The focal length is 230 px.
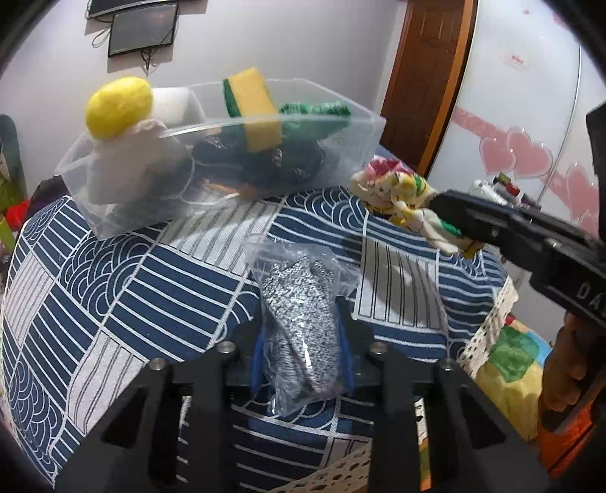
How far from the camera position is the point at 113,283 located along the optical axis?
11.6 centimetres

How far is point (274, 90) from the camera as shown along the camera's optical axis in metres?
0.244

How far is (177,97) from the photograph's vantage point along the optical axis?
0.111 metres

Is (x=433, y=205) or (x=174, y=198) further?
(x=174, y=198)

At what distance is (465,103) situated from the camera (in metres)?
0.829

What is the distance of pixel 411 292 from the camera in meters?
0.150

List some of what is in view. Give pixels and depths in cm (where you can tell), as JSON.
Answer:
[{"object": "clear bin", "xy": [349, 151]}, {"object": "yellow ball", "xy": [117, 106]}, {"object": "bagged grey glove", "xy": [299, 303], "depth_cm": 10.2}, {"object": "sponge", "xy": [253, 106], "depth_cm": 13.7}, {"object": "patterned tabletop", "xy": [151, 284], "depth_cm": 12.4}]

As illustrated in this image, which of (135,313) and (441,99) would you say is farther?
(441,99)

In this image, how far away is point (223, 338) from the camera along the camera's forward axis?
11.2cm

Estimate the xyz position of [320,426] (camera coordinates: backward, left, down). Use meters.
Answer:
(-0.087, -0.008, 0.087)

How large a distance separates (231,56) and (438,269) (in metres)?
1.560

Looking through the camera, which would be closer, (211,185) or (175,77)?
(211,185)

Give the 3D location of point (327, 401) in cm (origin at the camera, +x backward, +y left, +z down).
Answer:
(-9.7, -1.2, 7.8)

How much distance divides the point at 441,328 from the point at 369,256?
0.247ft

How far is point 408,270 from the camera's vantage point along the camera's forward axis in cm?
16.5

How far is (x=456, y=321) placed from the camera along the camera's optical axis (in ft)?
0.457

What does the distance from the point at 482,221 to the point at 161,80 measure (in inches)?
60.69

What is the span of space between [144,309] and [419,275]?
0.193 meters
